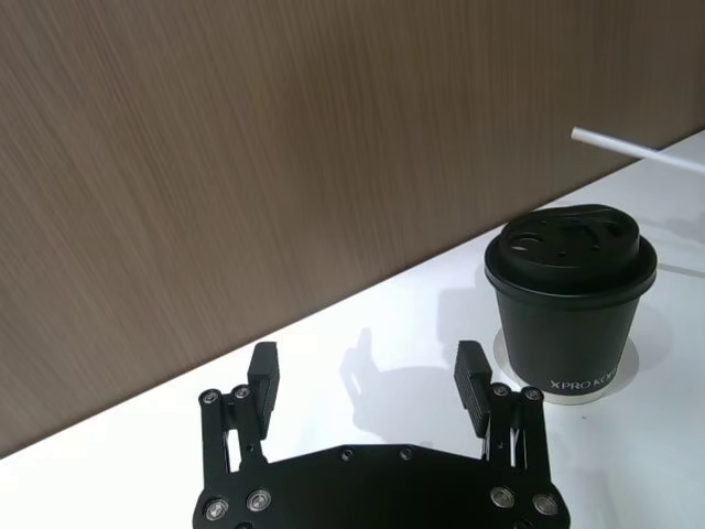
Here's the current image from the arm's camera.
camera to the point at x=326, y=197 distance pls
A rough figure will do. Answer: 38 centimeters
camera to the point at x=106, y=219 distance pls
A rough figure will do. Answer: 31 centimeters
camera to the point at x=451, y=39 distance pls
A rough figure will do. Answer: 37 centimeters
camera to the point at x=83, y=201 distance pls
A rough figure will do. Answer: 30 centimeters
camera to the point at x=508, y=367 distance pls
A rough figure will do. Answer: 30 centimeters
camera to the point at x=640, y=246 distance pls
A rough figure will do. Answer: 22 centimeters
